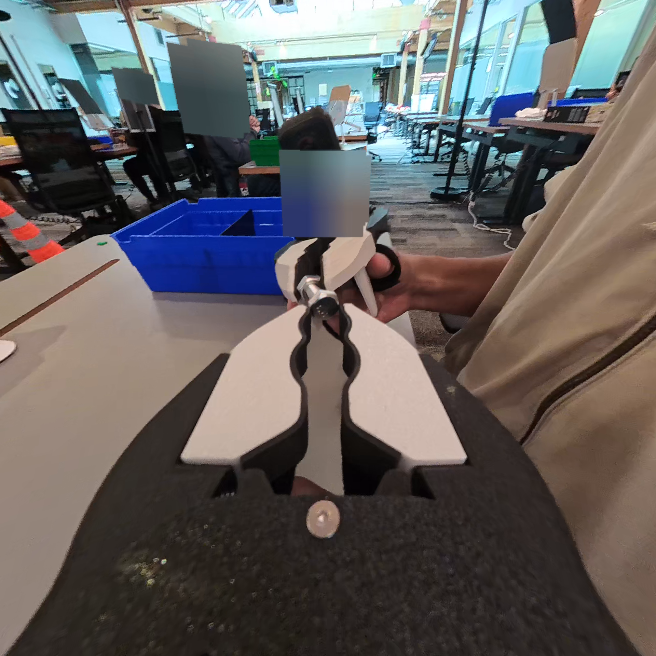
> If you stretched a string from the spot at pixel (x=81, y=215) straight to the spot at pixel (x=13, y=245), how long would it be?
about 102.1 centimetres
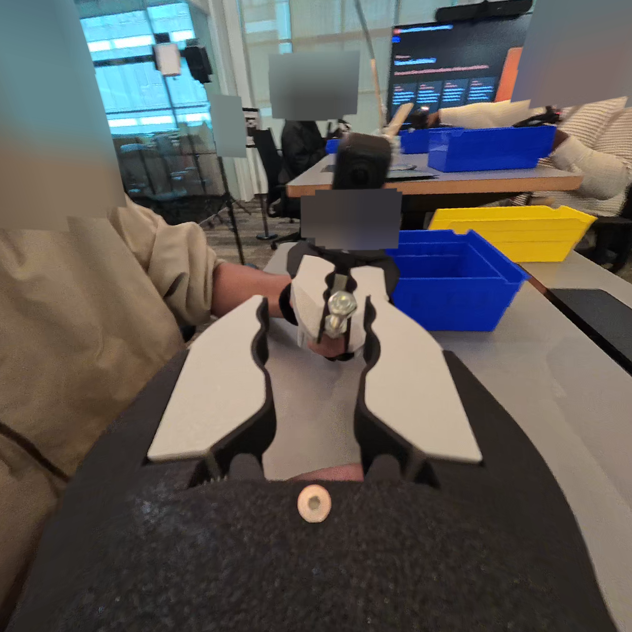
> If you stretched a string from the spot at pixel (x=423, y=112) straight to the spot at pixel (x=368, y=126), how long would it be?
about 330.2 centimetres
